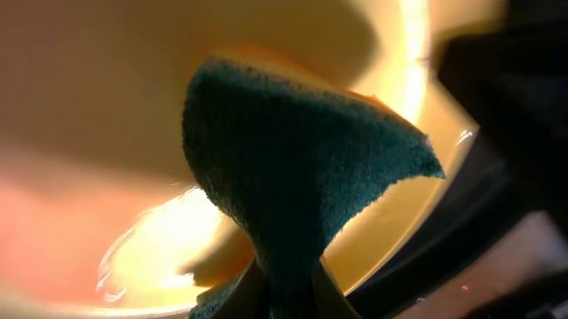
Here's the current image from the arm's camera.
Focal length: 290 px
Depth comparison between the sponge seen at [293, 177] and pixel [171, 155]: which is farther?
pixel [171, 155]
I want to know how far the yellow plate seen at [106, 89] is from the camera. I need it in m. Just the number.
0.075
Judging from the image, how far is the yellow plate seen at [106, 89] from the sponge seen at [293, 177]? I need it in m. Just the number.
0.054
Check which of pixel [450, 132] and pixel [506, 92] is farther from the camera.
pixel [450, 132]
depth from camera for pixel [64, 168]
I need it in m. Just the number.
0.081
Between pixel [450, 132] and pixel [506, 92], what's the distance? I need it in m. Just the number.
0.059
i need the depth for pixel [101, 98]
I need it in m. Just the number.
0.075
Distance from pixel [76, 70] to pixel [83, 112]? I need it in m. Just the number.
0.011
